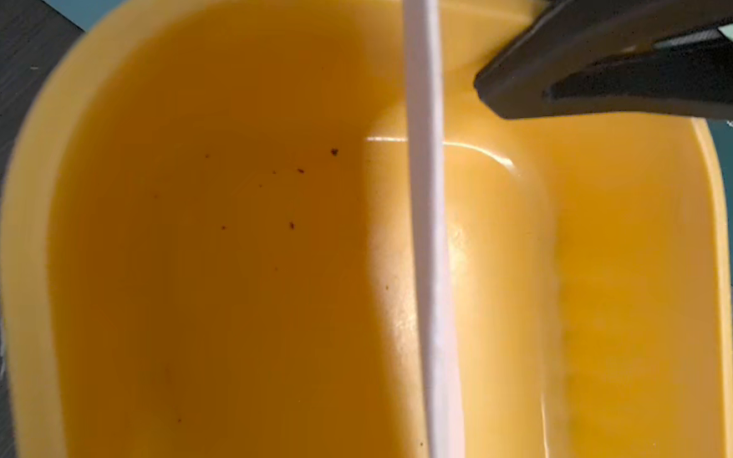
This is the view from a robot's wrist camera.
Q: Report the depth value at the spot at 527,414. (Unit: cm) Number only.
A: 18.4
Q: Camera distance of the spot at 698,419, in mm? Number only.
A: 150
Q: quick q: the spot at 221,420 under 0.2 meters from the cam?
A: Yes.
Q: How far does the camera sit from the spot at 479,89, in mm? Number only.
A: 134
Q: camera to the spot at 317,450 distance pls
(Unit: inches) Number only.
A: 6.2
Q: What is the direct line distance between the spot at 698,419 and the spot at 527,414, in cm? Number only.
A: 5.4
